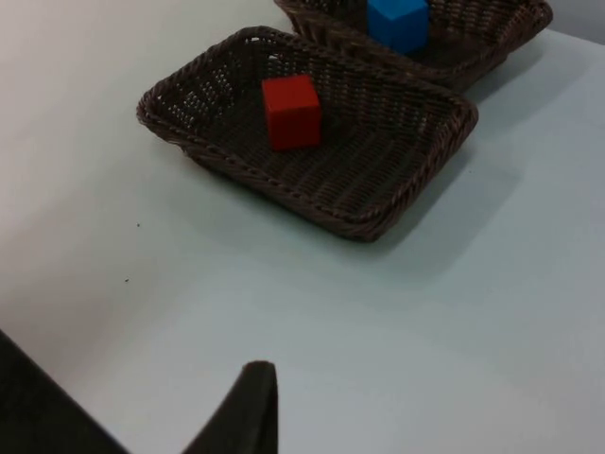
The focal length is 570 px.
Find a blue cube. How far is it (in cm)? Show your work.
Location: (397, 21)
Endpoints: (367, 27), (427, 27)
Apparent size = 427 - 367 = 60 px
Real size ~ 6.8 cm
Distance from the camera = focal length * real size / apparent size = 570 * 6.8 / 60 = 64.6 cm
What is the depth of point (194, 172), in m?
0.59
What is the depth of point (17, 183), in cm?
59.3
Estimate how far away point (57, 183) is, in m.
0.59
